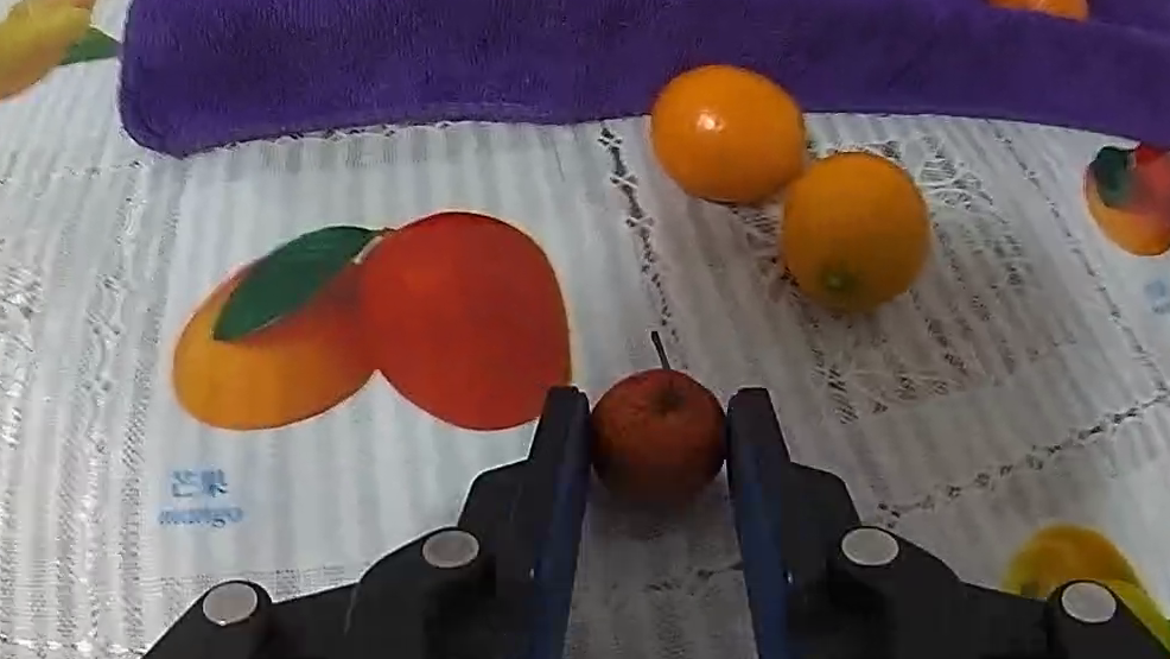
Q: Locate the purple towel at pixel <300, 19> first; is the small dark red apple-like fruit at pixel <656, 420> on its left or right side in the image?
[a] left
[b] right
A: [b] right
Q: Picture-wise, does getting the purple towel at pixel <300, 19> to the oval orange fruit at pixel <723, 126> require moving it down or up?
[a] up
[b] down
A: [b] down
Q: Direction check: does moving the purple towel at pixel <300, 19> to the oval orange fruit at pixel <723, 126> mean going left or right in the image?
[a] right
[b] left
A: [a] right
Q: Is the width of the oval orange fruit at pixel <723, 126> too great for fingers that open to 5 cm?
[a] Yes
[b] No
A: [b] No
